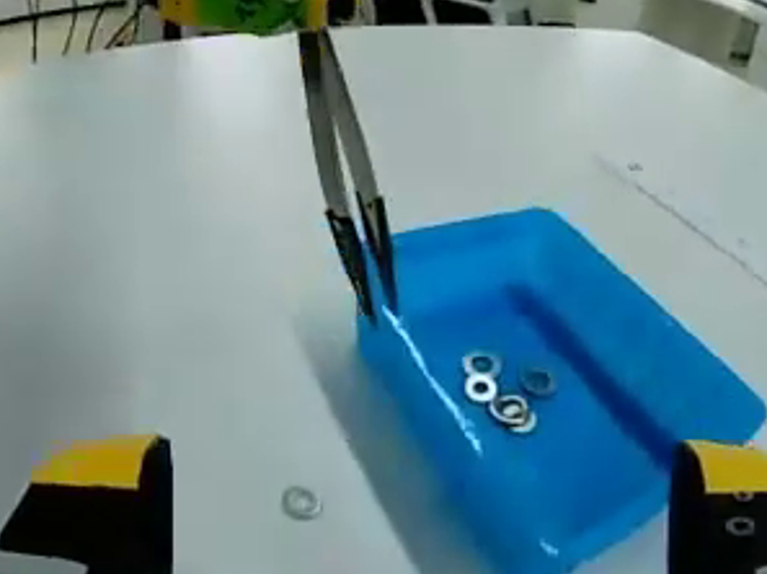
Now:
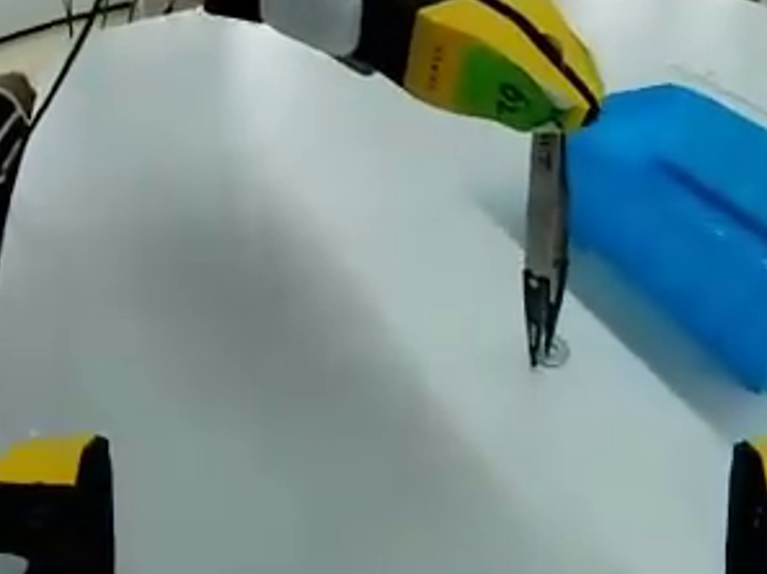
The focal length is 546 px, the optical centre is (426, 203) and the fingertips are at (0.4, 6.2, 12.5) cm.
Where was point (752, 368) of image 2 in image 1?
[510, 568]
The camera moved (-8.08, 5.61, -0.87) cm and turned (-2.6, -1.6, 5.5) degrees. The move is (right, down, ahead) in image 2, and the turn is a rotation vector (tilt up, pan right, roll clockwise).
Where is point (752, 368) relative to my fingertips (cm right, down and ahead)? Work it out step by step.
In image 1: (510, 568)
Lens distortion: too large to triangulate
Estimated depth: about 17.8 cm
Right of the camera: about 12.7 cm
Down from the camera: about 6.4 cm
From the fingertips = (right, down, depth) - fingertips = (12.7, 6.4, 17.8) - (0.4, 6.2, 12.5) = (12.3, 0.2, 5.3) cm
Is that point where the fingertips would close? no
